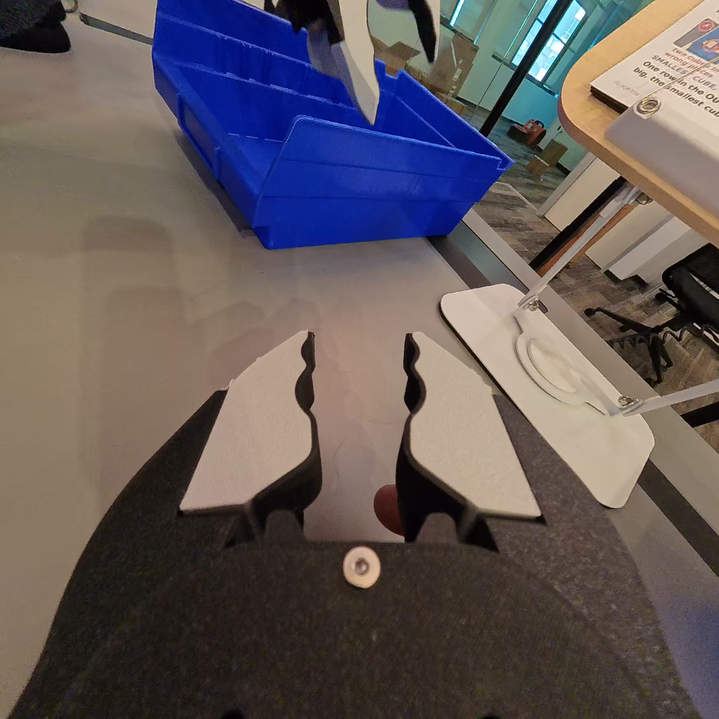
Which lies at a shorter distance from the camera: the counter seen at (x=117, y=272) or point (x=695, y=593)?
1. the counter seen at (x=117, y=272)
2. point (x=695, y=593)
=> 1. the counter seen at (x=117, y=272)
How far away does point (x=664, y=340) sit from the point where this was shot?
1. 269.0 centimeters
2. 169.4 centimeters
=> 1. 269.0 centimeters
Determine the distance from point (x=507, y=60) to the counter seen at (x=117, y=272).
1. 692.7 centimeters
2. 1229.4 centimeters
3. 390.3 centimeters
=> 1. 692.7 centimeters
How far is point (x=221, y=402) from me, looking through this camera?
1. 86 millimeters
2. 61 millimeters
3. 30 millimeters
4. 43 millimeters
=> 1. 86 millimeters
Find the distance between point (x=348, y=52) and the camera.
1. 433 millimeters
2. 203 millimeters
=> 2. 203 millimeters
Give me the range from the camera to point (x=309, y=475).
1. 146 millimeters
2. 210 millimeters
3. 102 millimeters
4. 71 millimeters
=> 4. 71 millimeters
